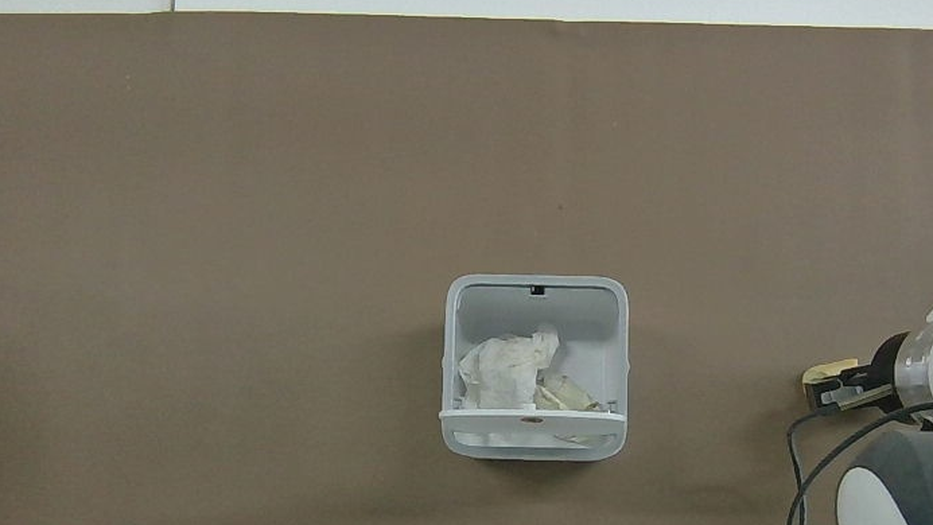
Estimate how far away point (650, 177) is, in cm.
91.3
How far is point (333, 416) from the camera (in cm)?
87.3
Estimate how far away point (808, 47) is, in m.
0.93
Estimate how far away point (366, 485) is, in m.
0.86
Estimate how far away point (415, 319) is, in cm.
88.7
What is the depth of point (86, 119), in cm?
91.8
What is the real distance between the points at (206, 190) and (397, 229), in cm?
19.0
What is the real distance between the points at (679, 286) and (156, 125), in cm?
53.8
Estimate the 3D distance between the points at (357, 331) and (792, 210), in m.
0.44
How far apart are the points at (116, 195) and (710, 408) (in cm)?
61.2
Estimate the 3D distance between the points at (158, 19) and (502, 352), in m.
0.49
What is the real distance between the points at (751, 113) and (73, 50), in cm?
68.5
